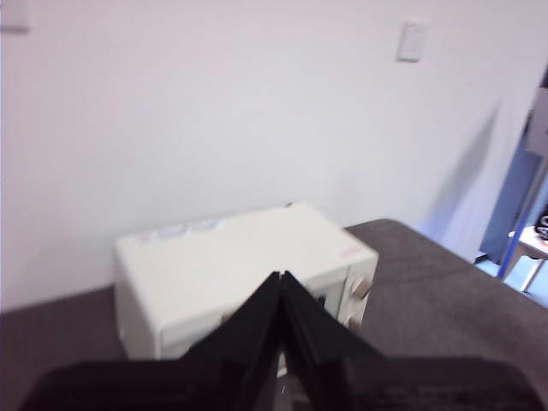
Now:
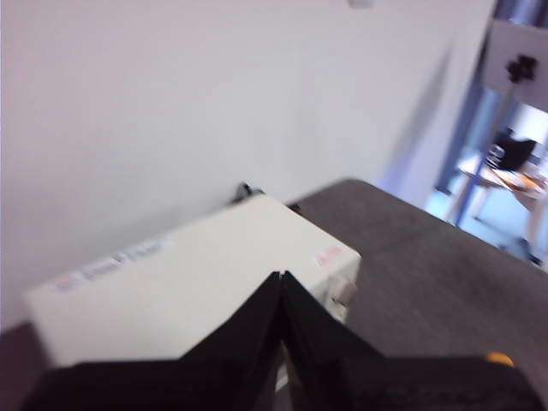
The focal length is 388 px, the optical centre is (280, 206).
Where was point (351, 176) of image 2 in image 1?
[390, 218]
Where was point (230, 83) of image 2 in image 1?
[289, 114]
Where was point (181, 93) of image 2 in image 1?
[248, 117]
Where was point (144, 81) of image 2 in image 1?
[222, 103]
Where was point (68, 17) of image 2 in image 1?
[177, 48]
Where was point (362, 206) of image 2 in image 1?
[397, 243]
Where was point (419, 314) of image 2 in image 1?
[436, 337]
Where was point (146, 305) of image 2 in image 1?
[198, 260]
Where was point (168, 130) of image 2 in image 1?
[234, 145]
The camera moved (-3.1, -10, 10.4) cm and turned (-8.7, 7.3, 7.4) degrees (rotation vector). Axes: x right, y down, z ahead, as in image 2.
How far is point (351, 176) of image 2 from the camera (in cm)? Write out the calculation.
In image 1: (390, 218)
Lens distortion: small
Corrected for the turn = (390, 218) rotated by (8.7, -7.3, -7.4) degrees = (336, 148)
Shift in y = 148 - 176 = -28 px
Pixels from centre = 148 - 206 = -58 px
Depth = (focal length * move down - pixels from centre * move ahead) / shift = (388 * (-10) - (-58) * 10.4) / (-28) = (-3880 - (-603.2)) / (-28) = -3276.8 / (-28) = 117.0 cm
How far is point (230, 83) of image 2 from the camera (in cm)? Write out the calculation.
In image 1: (289, 114)
Lens distortion: small
Corrected for the turn = (289, 114) rotated by (8.7, -7.3, -7.4) degrees = (222, 51)
Shift in y = 51 - 83 = -32 px
Pixels from centre = 51 - 206 = -155 px
Depth = (focal length * move down - pixels from centre * move ahead) / shift = (388 * (-10) - (-155) * 10.4) / (-32) = (-3880 - (-1612)) / (-32) = -2268 / (-32) = 70.9 cm
